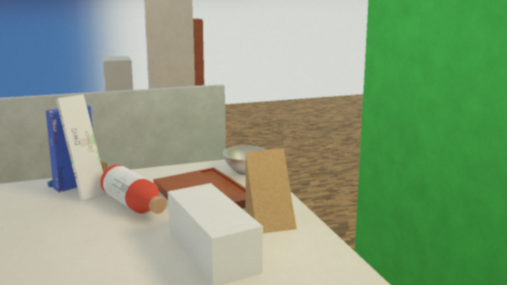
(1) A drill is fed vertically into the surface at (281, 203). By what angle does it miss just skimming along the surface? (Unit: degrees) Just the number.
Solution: 32
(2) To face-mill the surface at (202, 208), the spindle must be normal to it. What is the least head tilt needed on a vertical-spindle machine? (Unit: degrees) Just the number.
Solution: 0
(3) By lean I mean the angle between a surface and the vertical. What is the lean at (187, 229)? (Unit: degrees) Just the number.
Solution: 0
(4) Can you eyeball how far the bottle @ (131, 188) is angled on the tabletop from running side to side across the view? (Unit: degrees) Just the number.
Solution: 47
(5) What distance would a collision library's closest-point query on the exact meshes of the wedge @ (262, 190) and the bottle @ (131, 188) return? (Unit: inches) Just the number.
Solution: 5.9
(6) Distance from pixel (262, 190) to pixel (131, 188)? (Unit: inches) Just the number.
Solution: 9.9
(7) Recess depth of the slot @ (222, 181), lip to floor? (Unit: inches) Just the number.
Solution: 0.2
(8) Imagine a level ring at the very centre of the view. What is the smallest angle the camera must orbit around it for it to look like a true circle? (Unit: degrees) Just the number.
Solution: 73
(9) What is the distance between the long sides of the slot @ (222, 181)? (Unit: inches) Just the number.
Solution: 1.3
